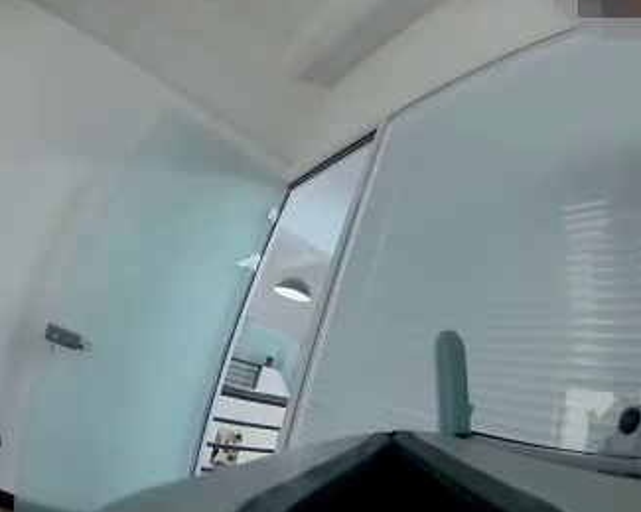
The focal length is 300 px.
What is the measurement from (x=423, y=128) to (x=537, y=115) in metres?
0.467

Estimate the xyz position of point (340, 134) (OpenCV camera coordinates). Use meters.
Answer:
(0.099, -0.729, 1.758)

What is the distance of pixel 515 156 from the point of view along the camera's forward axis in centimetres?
64.9

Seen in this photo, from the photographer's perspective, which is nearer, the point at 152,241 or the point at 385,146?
the point at 385,146

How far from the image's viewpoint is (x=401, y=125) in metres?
1.209

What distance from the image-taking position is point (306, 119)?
8.147 ft

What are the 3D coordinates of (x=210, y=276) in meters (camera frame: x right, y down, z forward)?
(-0.652, 0.113, 1.769)

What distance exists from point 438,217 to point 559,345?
18.58 inches

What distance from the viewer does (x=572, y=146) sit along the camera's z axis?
0.521 meters

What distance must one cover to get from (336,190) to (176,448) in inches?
71.00

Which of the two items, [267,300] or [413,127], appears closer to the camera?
[413,127]

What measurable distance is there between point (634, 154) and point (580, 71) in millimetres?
388

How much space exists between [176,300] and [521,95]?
181.9 centimetres

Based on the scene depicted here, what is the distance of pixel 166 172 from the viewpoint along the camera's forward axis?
1728 millimetres

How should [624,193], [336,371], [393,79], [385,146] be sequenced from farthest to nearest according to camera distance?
1. [393,79]
2. [385,146]
3. [336,371]
4. [624,193]

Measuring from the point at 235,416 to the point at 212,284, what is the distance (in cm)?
103.0

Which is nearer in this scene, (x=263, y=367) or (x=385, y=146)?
(x=385, y=146)

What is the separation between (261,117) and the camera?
2236 mm

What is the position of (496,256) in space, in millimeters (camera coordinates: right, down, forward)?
(375, -5, 570)

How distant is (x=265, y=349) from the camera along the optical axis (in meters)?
2.486

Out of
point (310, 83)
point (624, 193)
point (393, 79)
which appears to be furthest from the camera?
point (310, 83)

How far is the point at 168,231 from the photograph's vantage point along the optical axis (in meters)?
1.683

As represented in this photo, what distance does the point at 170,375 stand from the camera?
1.531 meters
